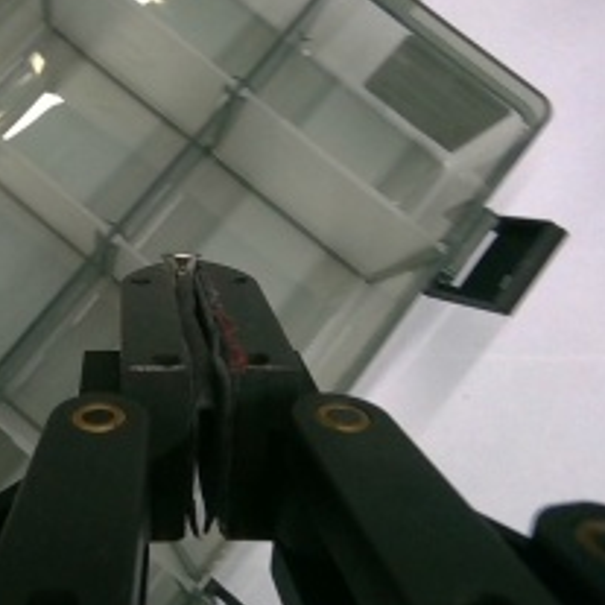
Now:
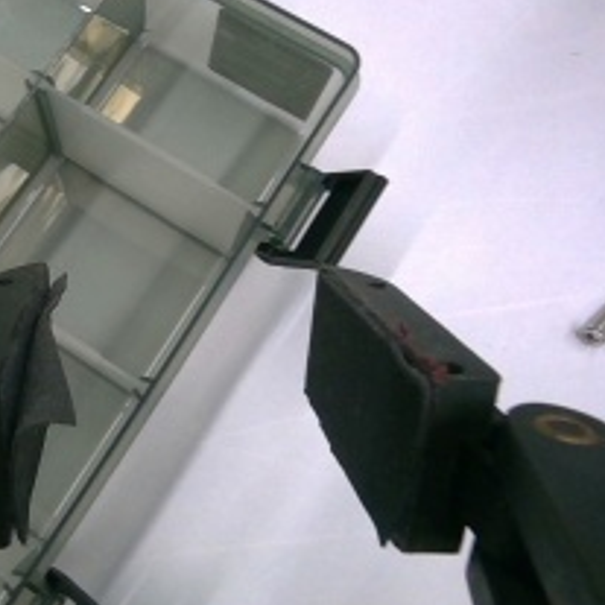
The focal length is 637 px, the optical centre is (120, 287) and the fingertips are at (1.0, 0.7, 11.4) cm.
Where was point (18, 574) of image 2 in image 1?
[192, 577]
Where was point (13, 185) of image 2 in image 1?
[170, 182]
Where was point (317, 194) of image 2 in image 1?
[481, 234]
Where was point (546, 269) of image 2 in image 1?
out of view
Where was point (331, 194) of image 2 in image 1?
[498, 236]
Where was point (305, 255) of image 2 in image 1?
[477, 295]
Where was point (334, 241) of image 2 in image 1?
[516, 287]
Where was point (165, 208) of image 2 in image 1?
[316, 225]
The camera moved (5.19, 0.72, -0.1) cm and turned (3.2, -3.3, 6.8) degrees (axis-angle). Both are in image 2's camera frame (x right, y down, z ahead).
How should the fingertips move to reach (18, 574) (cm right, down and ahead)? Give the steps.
In image 1: (192, 577)
Lens distortion: small
Corrected for the turn = (192, 577) rotated by (-3.2, 3.3, -6.8) degrees = (269, 611)
Parallax in x = 269 - 18 = 251 px
Pixels from centre = 269 - 120 = 149 px
Depth = (focal length * move right - pixels from centre * move ahead) / parallax = (637 * 5.19 - 149 * (-0.1)) / 251 = (3306.03 - (-14.9)) / 251 = 3320.93 / 251 = 13.2 cm
Right of the camera = (x - centre x) * depth / focal length = (18 - 120) * 13.2 / 637 = -2.1 cm
Down from the camera = (y - centre y) * depth / focal length = (574 - 287) * 13.2 / 637 = 5.9 cm
From the fingertips = (right, down, depth) - fingertips = (-2.1, 5.9, 13.2) - (1.0, 0.7, 11.4) = (-3.1, 5.2, 1.8) cm
Between the fingers? no
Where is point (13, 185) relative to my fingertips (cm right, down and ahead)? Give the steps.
In image 1: (170, 182)
Lens distortion: small
Corrected for the turn = (170, 182) rotated by (-3.2, 3.3, -6.8) degrees = (196, 210)
Parallax in x = 196 - 13 = 183 px
Pixels from centre = 196 - 120 = 76 px
Depth = (focal length * move right - pixels from centre * move ahead) / parallax = (637 * 5.19 - 76 * (-0.1)) / 183 = (3306.03 - (-7.6)) / 183 = 3313.63 / 183 = 18.1 cm
Right of the camera = (x - centre x) * depth / focal length = (13 - 120) * 18.1 / 637 = -3.0 cm
Down from the camera = (y - centre y) * depth / focal length = (185 - 287) * 18.1 / 637 = -2.9 cm
From the fingertips = (right, down, depth) - fingertips = (-3.0, -2.9, 18.1) - (1.0, 0.7, 11.4) = (-4.0, -3.6, 6.7) cm
Between the fingers? no
